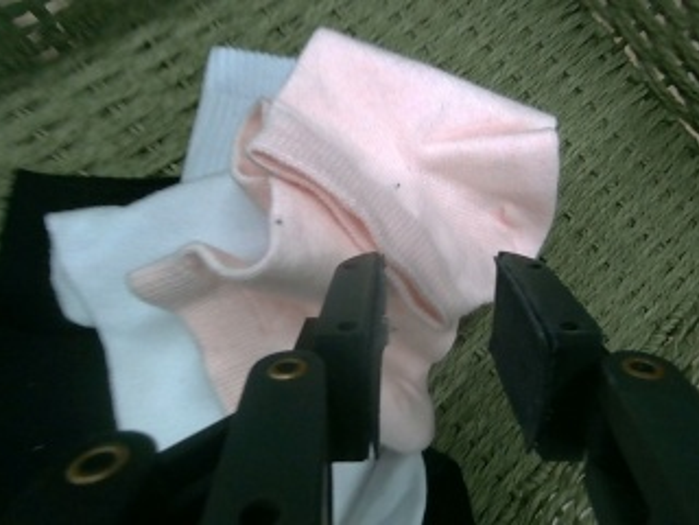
Figure out the depth difference between point (597, 31) and the closer white sock seen at (138, 329)
Use mm. Digits only.
82
Let me check the distance from the white sock seen at (138, 329) to point (3, 230). Use mm. Digits only.
59
What is the distance between the camera and point (3, 154), in mm? Digits only.
183
Say how far point (77, 20) is from point (3, 154). Use mm. Digits only.
57
Work out how far point (186, 49) is from the camera's viewpoint. Use mm. Digits only.
202
Given point (77, 20) and point (112, 281), return the one farther from the camera.
point (77, 20)
What distance is point (206, 149) from the camera at, in mm? Digits only.
184
Checking: how far is point (3, 230) from my camera right now, in mm? Digits only.
167
